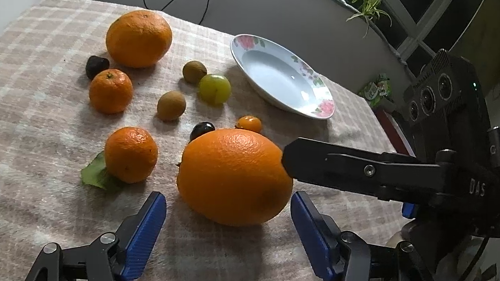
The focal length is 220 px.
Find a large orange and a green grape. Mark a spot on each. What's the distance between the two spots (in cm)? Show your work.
Large orange: at (234, 176), depth ≈ 11.5 cm
Green grape: at (214, 89), depth ≈ 21.6 cm
Gap across the image ≈ 7.3 cm
Depth gap = 21.6 − 11.5 = 10.1 cm
Total distance = √(gap across the image² + depth gap²) = √(7.3² + 10.1²) = 12.5 cm
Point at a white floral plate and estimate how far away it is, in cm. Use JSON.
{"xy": [318, 108], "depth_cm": 29.3}
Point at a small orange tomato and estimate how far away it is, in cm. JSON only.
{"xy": [250, 123], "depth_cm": 20.7}
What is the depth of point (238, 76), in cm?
28.9
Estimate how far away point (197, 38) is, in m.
0.309
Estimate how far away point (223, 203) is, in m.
0.117
